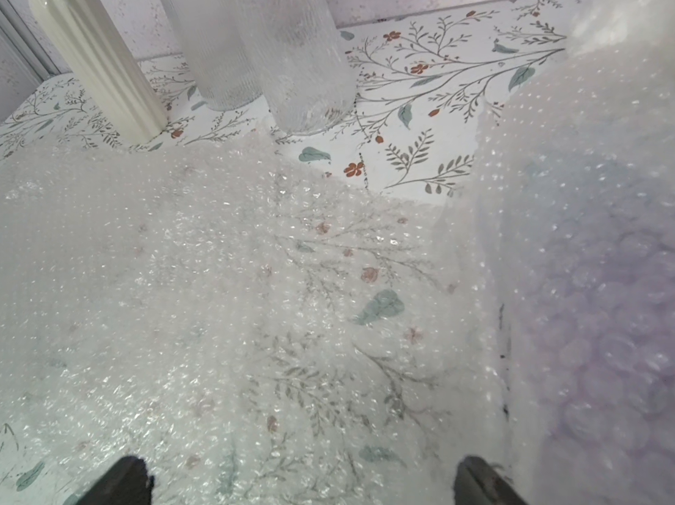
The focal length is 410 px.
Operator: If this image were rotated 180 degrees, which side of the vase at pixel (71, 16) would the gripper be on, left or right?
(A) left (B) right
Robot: A
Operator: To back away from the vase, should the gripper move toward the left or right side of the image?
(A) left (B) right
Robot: B
